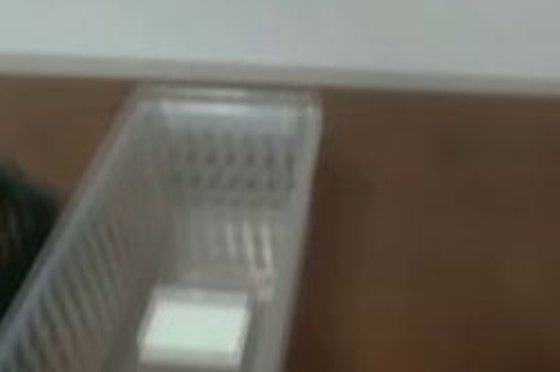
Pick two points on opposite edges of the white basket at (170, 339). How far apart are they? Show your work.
Physical size ≈ 14.1 cm
Edge pixels: (11, 309), (280, 361)
Size in the image = √((280 − 11)² + (361 − 309)²) = 274 px
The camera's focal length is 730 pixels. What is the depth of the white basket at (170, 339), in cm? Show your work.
Depth = focal length × physical size / size in the image = 730 × 14.1 / 274 = 37.6 cm
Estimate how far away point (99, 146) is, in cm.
56.5
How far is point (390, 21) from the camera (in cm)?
59.6
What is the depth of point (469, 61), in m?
0.61
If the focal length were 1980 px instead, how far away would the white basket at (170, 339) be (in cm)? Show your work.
Depth = focal length × physical size / size in the image = 1980 × 14.1 / 274 = 101.9 cm
